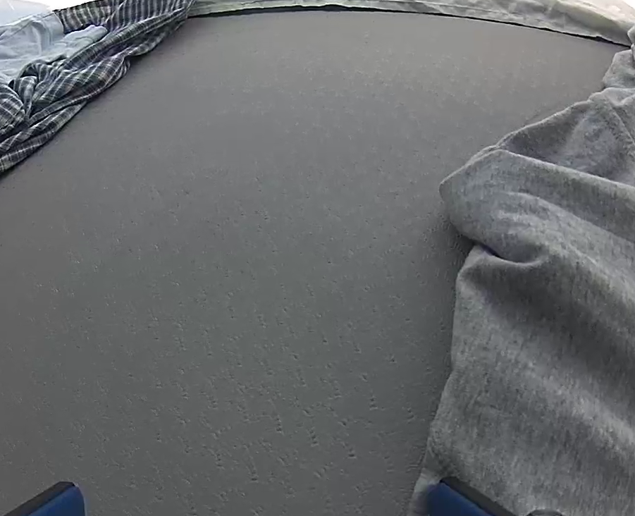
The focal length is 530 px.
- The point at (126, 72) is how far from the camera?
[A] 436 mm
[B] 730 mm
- A
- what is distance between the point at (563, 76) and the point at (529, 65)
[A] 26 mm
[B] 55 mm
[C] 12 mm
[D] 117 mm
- A
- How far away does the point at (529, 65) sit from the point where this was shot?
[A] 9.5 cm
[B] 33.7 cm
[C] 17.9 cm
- B
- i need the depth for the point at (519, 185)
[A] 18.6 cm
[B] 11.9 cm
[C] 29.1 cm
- A
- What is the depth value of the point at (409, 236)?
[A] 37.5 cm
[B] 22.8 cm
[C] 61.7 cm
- B
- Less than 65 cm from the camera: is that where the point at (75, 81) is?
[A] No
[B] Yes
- B
